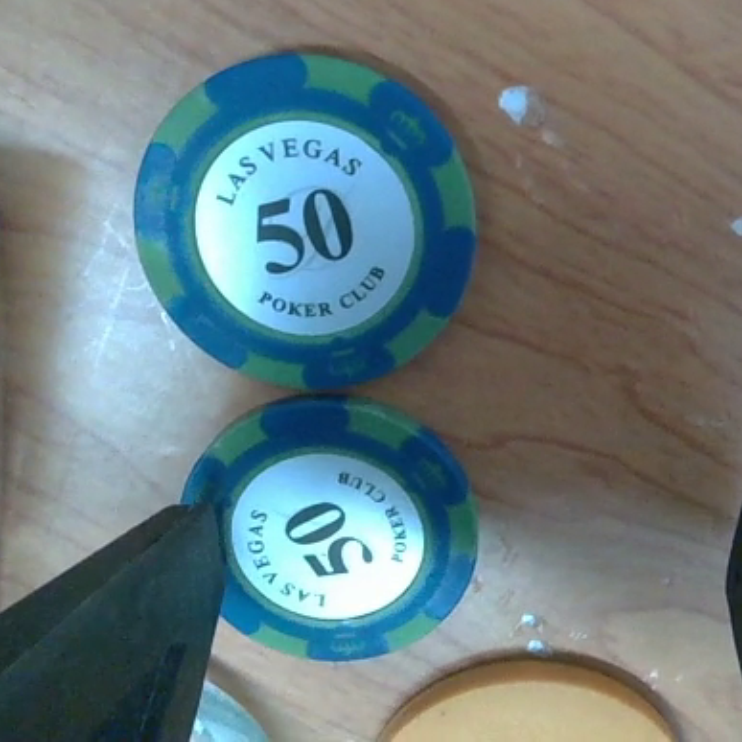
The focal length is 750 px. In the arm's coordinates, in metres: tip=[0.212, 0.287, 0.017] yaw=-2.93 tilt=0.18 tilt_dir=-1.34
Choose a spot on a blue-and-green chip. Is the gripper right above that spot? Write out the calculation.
Blue-and-green chip: pixel (307, 215)
Going straight down, the gripper lands at: (473, 527)
Offset right in the image ≈ -0.020 m
Offset up in the image ≈ 0.041 m
Image right, in the arm's axes = (cos(yaw), sin(yaw)) = (cos(-2.93), sin(-2.93)) = (-0.978, -0.210)
Image up, in the arm's axes = (-sin(yaw), cos(yaw)) = (0.210, -0.978)
Move = offset right · image right + offset up · image up = -0.020 · (-0.978, -0.210) + 0.041 · (0.210, -0.978) = (0.028, -0.036) m
Target = tip + move = (0.212, 0.287) + (0.028, -0.036) = (0.240, 0.251) m
Length of the move = √(0.028² + (-0.036)²) = 0.046 m
Lined up (within 0.02 m)? 0.046 ≥ 0.02, so no
